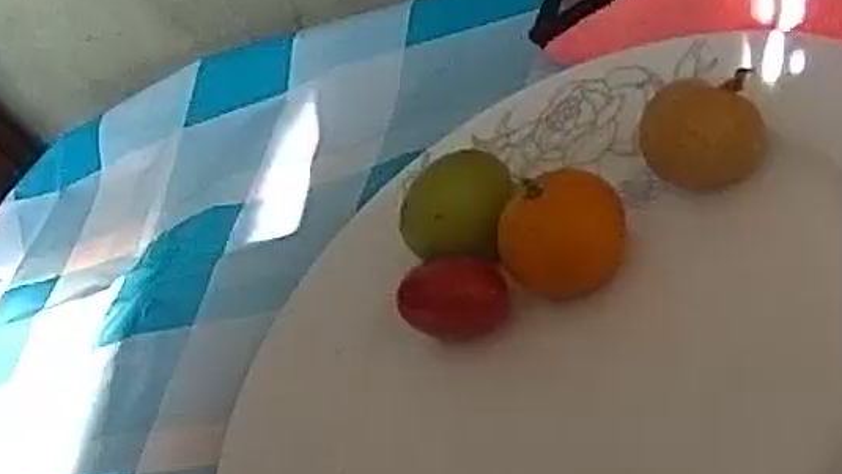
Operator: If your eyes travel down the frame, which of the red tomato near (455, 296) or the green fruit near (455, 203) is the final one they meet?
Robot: the red tomato
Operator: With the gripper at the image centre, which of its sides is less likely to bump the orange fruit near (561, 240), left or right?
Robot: left
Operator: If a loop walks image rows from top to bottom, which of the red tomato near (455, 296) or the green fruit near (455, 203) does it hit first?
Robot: the green fruit
